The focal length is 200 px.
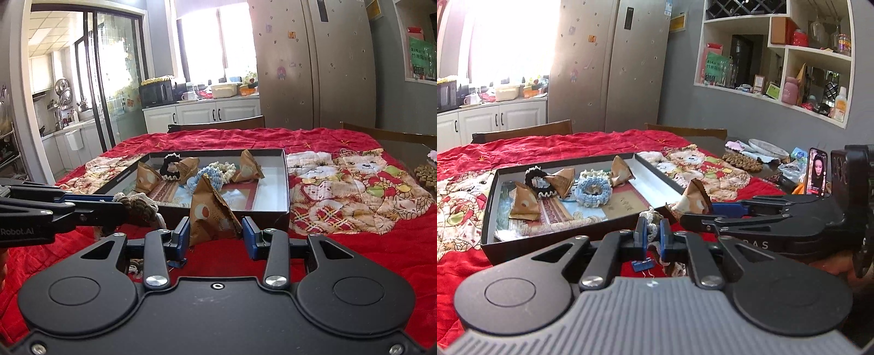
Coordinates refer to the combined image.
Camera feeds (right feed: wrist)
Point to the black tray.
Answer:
(546, 240)

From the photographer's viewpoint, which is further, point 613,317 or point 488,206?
point 488,206

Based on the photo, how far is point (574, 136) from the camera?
0.642m

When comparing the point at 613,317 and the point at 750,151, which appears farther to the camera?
the point at 750,151

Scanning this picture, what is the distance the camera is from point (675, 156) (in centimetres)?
59.7

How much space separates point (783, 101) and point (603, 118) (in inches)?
48.78

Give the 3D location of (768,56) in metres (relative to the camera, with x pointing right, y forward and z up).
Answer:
(1.239, 1.656, 1.257)

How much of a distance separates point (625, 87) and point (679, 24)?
2.474 ft

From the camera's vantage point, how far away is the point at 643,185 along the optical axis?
1.346 ft

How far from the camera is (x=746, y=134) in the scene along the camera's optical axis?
1.063m

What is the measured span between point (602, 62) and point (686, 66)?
2.103 ft

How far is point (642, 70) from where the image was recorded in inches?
58.25

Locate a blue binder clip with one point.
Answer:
(642, 264)

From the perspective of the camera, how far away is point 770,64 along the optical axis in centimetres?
167.6

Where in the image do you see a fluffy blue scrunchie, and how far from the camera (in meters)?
[593, 188], 0.352 meters

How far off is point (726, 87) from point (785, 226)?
4.025 feet

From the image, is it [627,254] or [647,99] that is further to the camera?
[647,99]

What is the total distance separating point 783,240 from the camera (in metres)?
0.116

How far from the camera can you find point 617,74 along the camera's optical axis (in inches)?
55.21

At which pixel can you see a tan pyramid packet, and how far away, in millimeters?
(525, 204), 257 millimeters

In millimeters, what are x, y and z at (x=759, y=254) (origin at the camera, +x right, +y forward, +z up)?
(46, 74, -35)

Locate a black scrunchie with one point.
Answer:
(539,184)
